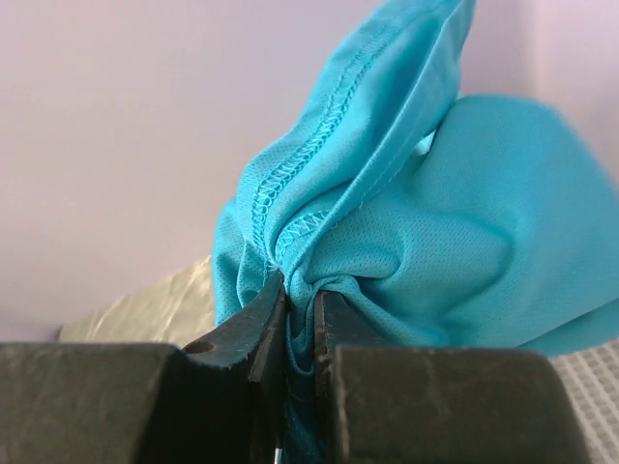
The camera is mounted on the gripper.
camera range to pixel x=456, y=149: 154 millimetres
more distant of pixel x=27, y=89 / pixel x=286, y=191: pixel x=27, y=89
range offset pixel x=21, y=60 behind pixel x=490, y=275: 325 millimetres
nearer to lens (pixel x=292, y=188 / pixel x=228, y=26): pixel x=292, y=188
d(pixel x=228, y=26, pixel x=27, y=89): 273 millimetres
distance from pixel x=21, y=60 to pixel x=490, y=275: 576 millimetres
